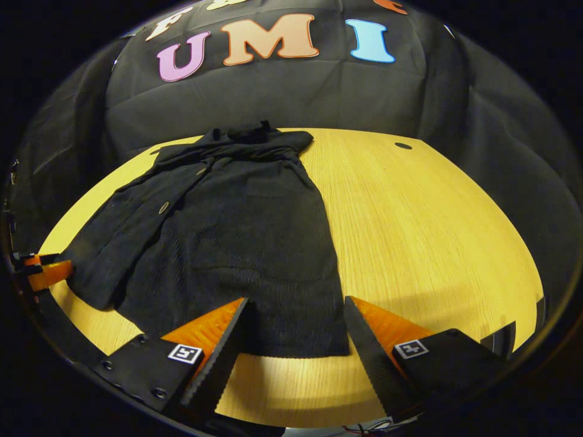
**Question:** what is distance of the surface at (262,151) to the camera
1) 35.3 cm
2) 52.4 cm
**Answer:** 1) 35.3 cm

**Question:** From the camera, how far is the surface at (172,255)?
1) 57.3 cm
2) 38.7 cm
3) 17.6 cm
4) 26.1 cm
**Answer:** 3) 17.6 cm

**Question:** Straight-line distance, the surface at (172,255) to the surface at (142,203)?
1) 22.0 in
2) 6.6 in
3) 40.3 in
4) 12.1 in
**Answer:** 2) 6.6 in

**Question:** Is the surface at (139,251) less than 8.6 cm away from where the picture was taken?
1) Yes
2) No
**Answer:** 2) No

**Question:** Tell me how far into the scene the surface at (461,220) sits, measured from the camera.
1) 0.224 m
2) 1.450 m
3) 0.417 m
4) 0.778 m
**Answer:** 1) 0.224 m

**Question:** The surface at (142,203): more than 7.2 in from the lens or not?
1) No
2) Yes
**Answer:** 2) Yes

